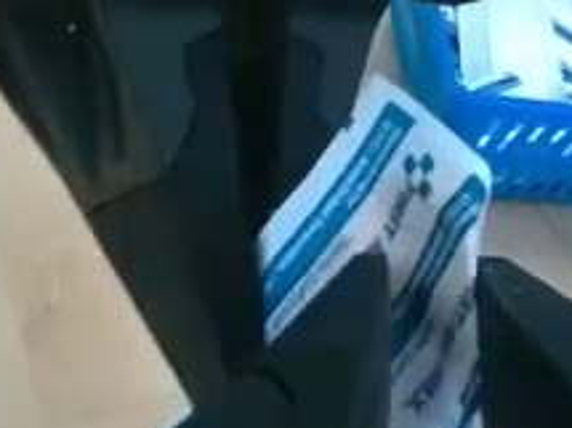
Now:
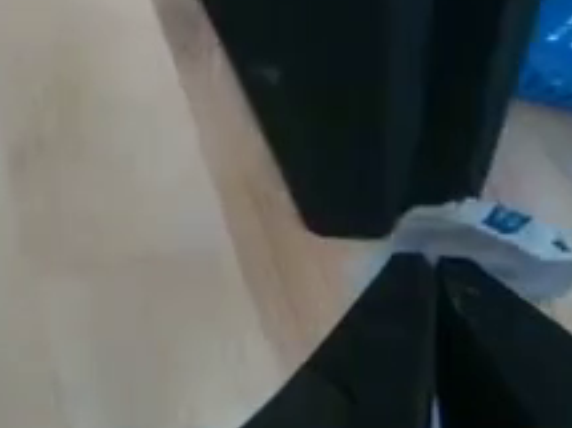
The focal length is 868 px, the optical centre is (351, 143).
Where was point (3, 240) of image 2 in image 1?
[25, 400]
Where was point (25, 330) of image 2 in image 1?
out of view
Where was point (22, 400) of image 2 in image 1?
out of view
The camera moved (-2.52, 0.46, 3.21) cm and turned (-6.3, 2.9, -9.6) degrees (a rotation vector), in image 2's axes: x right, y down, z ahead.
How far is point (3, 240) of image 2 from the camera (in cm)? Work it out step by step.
Match in image 1: (25, 400)
Lens distortion: small
Corrected for the turn = (25, 400) rotated by (6.3, -2.9, 9.6) degrees = (-49, 243)
Disparity in x = -49 - 3 = -52 px
Pixels from centre = -49 - 351 = -400 px
Depth = (focal length · move right - pixels from centre · move ahead) / disparity = (868 · (-2.52) - (-400) · 3.21) / (-52) = (-2187.36 - (-1284)) / (-52) = -903.36 / (-52) = 17.4 cm
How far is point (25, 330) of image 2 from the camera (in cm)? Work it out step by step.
Match in image 1: out of view, so can't triangulate
Depth ≈ 16.3 cm
